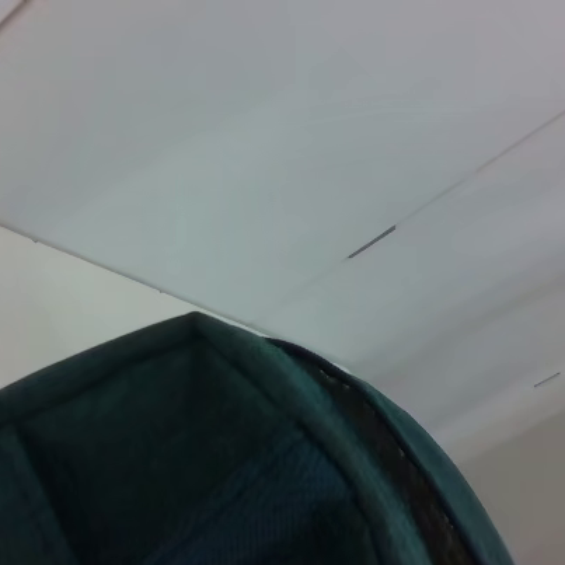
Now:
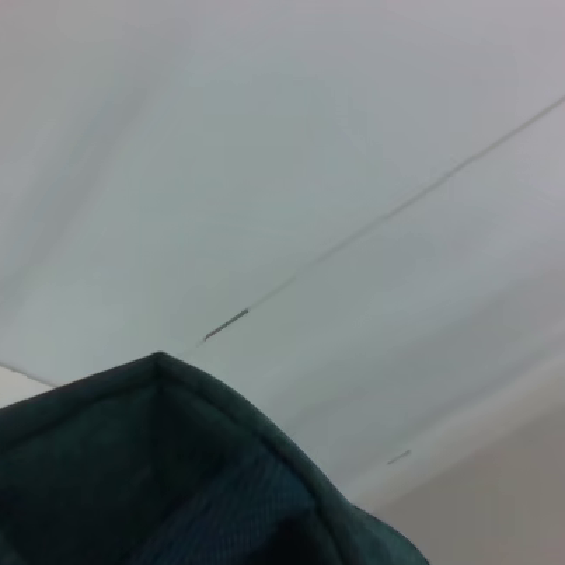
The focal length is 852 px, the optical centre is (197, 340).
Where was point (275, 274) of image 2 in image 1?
[428, 186]
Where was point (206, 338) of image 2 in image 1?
[352, 255]
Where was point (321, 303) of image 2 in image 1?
[476, 217]
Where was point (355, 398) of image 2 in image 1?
[505, 318]
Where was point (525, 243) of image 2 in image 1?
out of view
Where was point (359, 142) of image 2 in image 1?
[530, 36]
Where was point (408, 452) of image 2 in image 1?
[558, 374]
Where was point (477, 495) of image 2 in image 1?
out of view
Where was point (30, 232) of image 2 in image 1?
[179, 148]
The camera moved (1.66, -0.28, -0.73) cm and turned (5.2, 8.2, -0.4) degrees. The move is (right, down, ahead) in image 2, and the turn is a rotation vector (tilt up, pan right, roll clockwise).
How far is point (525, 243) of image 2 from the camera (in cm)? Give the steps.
In image 1: out of view, so can't triangulate
Depth by eye ≈ 82.8 cm
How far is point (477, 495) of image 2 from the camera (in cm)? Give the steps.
In image 1: out of view, so can't triangulate
Depth by eye ≈ 166.5 cm
